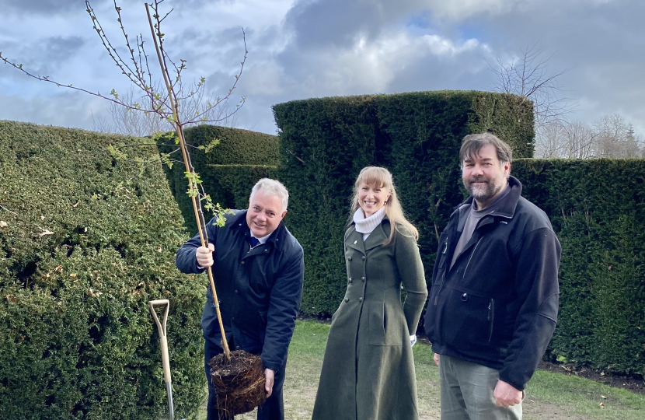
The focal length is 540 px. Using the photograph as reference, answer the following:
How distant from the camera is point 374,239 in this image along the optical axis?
3.48 metres

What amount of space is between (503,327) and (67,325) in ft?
9.98

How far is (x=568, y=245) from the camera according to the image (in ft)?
22.0

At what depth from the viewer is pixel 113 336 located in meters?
4.12

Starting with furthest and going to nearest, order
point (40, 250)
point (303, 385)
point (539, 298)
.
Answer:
point (303, 385), point (40, 250), point (539, 298)

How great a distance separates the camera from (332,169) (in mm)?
8570

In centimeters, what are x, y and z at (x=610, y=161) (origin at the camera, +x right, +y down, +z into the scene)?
(337, -57, 634)

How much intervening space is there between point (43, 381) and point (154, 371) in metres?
0.81

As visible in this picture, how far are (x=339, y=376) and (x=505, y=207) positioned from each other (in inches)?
62.1

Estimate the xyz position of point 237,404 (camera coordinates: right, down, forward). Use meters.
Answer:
(-0.44, 1.02, 2.83)

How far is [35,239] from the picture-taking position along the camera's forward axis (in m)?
4.25

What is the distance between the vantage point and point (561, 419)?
515 centimetres

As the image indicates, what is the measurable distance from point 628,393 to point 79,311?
573 centimetres

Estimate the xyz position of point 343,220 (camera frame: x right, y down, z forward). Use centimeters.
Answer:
(34, 17, 860)

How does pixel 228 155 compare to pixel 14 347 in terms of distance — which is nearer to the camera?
pixel 14 347

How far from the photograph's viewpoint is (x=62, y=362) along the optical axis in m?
3.92

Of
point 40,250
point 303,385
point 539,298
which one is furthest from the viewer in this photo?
point 303,385

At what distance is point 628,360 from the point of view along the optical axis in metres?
6.38

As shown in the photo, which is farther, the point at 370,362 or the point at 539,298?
the point at 370,362

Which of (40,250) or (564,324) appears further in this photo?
(564,324)

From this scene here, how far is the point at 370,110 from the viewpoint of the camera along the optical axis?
8.17 m

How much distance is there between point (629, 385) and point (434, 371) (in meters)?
2.24

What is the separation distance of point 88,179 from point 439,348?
3.62 m
